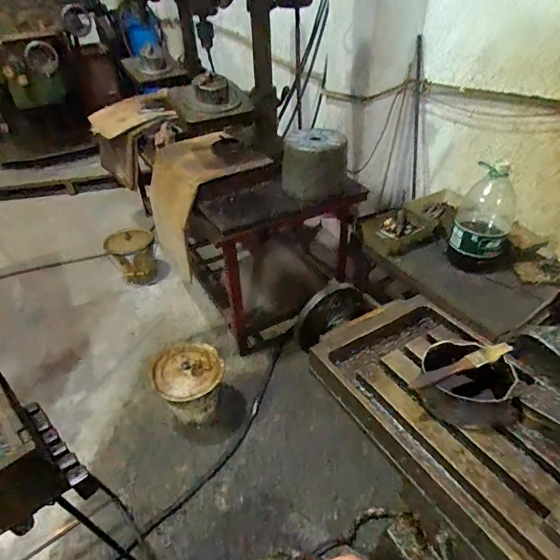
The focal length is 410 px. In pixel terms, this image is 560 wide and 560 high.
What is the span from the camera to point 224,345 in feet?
6.07

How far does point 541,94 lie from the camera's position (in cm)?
153.1

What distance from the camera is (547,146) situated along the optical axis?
5.098 ft

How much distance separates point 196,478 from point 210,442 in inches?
5.54

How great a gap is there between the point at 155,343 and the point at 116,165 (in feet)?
3.72

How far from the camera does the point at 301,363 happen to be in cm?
169.6

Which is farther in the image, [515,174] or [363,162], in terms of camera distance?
[363,162]

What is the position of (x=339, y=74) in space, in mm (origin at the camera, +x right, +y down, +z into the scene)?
(320, -1111, 2292)

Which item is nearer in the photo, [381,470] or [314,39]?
[381,470]

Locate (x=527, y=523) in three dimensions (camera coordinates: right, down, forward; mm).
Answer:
(262, 258, 434)

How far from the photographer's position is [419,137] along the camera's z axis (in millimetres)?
2058

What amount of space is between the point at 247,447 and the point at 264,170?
1023 mm

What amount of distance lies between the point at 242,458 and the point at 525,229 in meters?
1.34

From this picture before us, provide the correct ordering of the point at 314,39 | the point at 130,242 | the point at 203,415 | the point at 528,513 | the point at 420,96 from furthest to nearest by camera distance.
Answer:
1. the point at 314,39
2. the point at 130,242
3. the point at 420,96
4. the point at 203,415
5. the point at 528,513

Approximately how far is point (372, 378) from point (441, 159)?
5.666 ft

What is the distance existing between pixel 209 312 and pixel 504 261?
124.6 cm

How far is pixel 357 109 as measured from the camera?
205.6 cm

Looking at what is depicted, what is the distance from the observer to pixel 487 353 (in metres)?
0.54

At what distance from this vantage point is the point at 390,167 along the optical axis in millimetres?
2172

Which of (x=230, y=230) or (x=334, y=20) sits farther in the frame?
(x=334, y=20)

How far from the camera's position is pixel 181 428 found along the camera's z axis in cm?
151.1

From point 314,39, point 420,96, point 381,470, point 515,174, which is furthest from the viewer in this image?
point 314,39

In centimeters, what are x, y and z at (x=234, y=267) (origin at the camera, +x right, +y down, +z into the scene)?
(-25.8, -6.8, 232.7)
